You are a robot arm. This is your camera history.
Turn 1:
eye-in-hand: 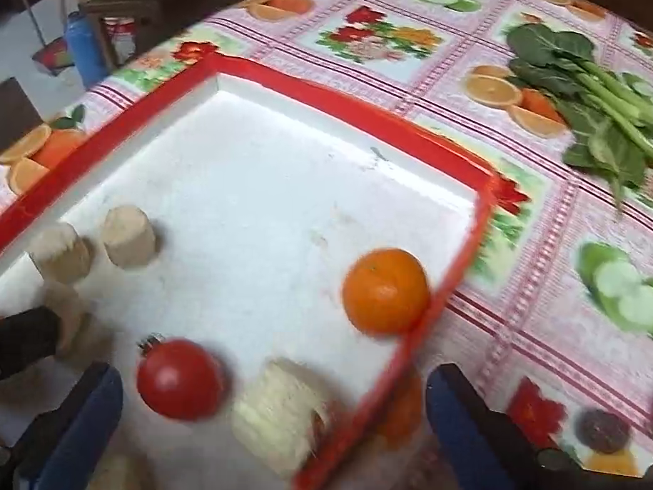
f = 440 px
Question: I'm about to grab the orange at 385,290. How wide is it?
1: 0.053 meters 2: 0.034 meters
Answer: 2

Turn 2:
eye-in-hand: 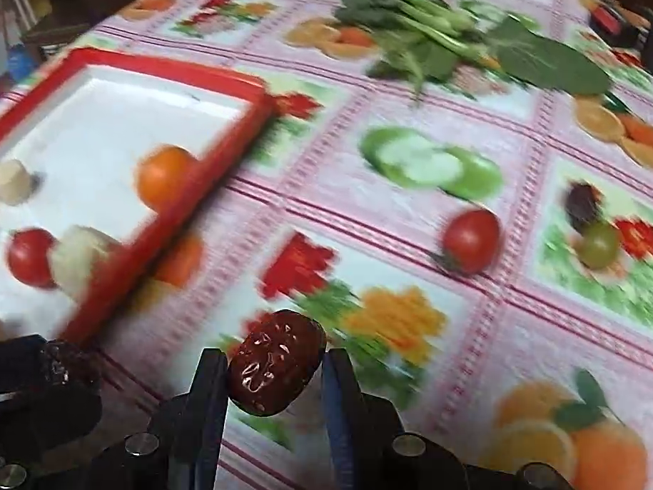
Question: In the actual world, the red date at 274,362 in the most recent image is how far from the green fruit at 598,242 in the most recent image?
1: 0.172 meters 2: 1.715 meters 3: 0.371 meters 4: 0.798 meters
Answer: 1

